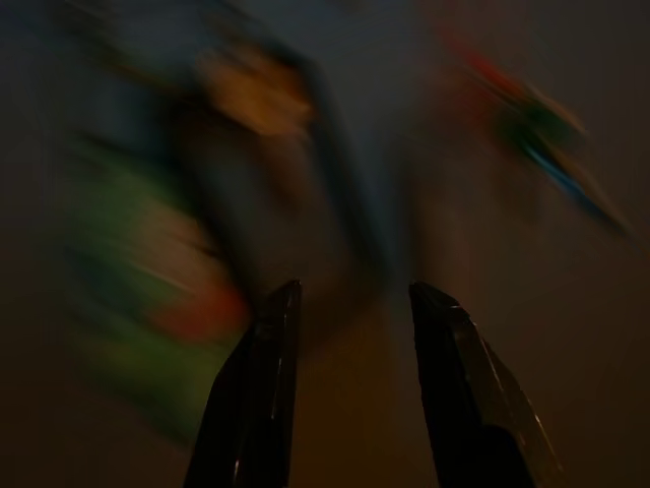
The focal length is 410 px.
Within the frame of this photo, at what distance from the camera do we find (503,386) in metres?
0.07

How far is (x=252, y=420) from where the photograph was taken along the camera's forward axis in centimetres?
7.0

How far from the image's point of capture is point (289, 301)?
10.2 cm

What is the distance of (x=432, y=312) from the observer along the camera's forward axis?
0.09m

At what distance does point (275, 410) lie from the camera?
7.2 centimetres

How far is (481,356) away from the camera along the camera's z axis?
8.0 cm

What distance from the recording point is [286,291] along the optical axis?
0.11m

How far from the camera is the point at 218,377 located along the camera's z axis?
8.0cm
